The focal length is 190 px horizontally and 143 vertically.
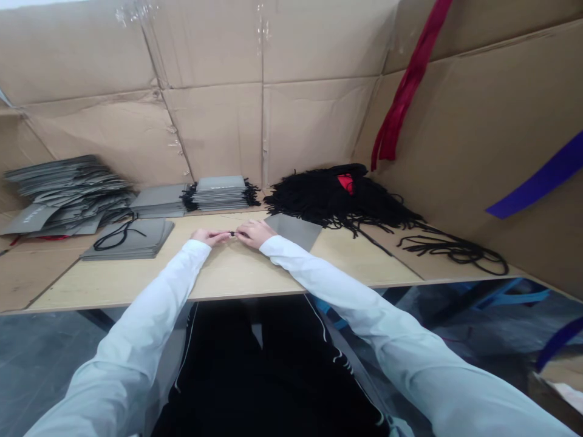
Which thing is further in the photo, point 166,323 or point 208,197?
point 208,197

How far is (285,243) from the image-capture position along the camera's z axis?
391 mm

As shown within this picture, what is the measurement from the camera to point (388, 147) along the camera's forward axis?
0.62 m

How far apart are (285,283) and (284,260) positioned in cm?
5.3

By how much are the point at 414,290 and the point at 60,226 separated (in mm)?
1405

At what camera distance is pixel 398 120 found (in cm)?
57.3

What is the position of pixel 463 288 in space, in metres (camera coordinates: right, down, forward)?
(0.800, 0.454, 1.232)

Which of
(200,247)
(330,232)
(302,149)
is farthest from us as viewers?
(302,149)

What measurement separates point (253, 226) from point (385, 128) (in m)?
0.50

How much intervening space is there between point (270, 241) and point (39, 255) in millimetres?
552

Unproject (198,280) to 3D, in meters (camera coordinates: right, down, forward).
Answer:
(-0.174, 0.158, 0.334)

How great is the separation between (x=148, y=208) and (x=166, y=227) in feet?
0.43

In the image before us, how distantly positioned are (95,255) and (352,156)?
91.8 centimetres

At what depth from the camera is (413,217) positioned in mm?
616

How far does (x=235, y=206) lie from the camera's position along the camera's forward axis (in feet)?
2.06

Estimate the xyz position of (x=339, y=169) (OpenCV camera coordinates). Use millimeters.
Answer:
(142, -210, 690)

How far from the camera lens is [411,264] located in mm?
448

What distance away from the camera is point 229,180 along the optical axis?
714 mm

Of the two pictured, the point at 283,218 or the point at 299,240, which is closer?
the point at 299,240

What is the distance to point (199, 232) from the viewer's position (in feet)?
1.20

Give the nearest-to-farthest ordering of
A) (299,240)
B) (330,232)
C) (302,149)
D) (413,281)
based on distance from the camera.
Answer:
1. (413,281)
2. (299,240)
3. (330,232)
4. (302,149)

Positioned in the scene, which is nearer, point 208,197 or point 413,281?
point 413,281

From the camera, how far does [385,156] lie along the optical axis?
0.64 metres
